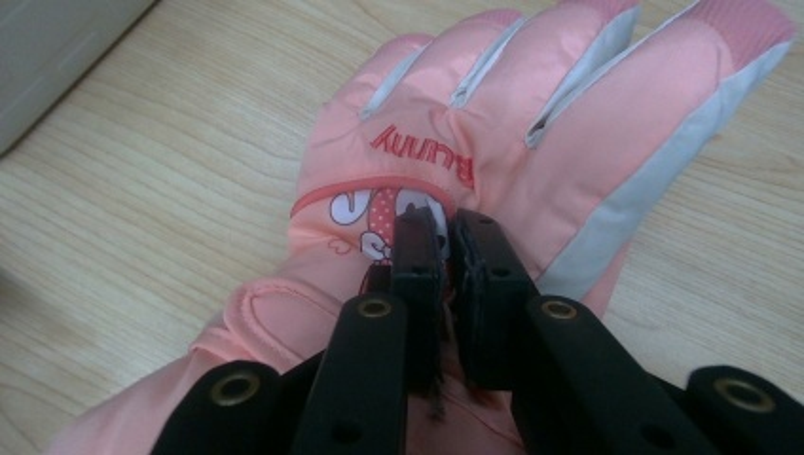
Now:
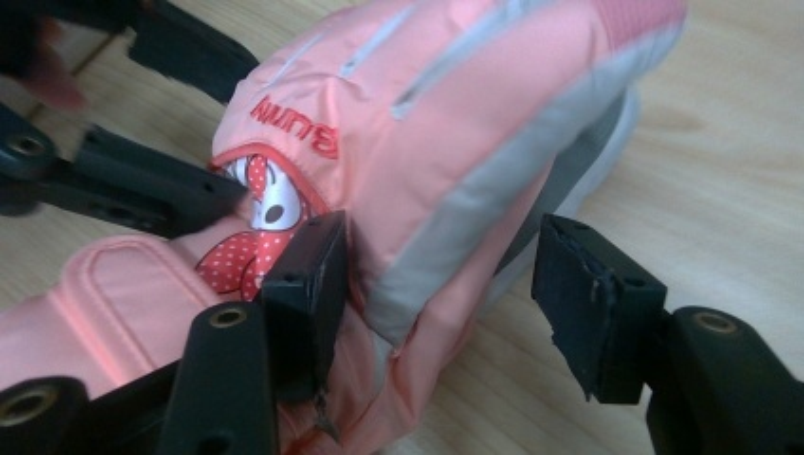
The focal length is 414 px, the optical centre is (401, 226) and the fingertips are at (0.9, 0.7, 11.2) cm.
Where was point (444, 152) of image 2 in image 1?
[587, 173]
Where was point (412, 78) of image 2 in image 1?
[541, 107]
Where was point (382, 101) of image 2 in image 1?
[513, 130]
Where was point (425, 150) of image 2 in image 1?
[567, 173]
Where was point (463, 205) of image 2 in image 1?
[611, 219]
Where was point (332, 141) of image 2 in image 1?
[467, 170]
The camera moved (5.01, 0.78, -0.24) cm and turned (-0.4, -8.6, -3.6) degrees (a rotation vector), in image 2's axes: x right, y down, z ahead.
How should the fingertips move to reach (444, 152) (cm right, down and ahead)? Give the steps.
In image 1: (587, 173)
Lens distortion: small
Corrected for the turn = (587, 173) rotated by (0.4, 8.6, 3.6) degrees = (671, 180)
Parallax in x = 671 - 444 = 227 px
Pixels from centre = 671 - 401 = 270 px
Depth = (focal length * move right - pixels from centre * move ahead) / parallax = (414 * 5.01 - 270 * (-0.24)) / 227 = (2074.14 - (-64.8)) / 227 = 2138.94 / 227 = 9.4 cm
Right of the camera = (x - centre x) * depth / focal length = (444 - 401) * 9.4 / 414 = 1.0 cm
Down from the camera = (y - centre y) * depth / focal length = (152 - 226) * 9.4 / 414 = -1.7 cm
From the fingertips = (right, down, depth) - fingertips = (1.0, -1.7, 9.4) - (0.9, 0.7, 11.2) = (0.1, -2.4, -1.8) cm
If I closed now, would that point be between the fingertips? no
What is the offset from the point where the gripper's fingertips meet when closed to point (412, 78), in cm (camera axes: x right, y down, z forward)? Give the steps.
In image 1: (541, 107)
Lens distortion: small
Corrected for the turn = (541, 107) rotated by (0.4, 8.6, 3.6) degrees = (623, 107)
Parallax in x = 623 - 412 = 211 px
Pixels from centre = 623 - 401 = 222 px
Depth = (focal length * move right - pixels from centre * move ahead) / parallax = (414 * 5.01 - 222 * (-0.24)) / 211 = (2074.14 - (-53.28)) / 211 = 2127.42 / 211 = 10.1 cm
Right of the camera = (x - centre x) * depth / focal length = (412 - 401) * 10.1 / 414 = 0.3 cm
Down from the camera = (y - centre y) * depth / focal length = (78 - 226) * 10.1 / 414 = -3.6 cm
From the fingertips = (right, down, depth) - fingertips = (0.3, -3.6, 10.1) - (0.9, 0.7, 11.2) = (-0.6, -4.3, -1.1) cm
If I closed now, would that point be between the fingertips? no
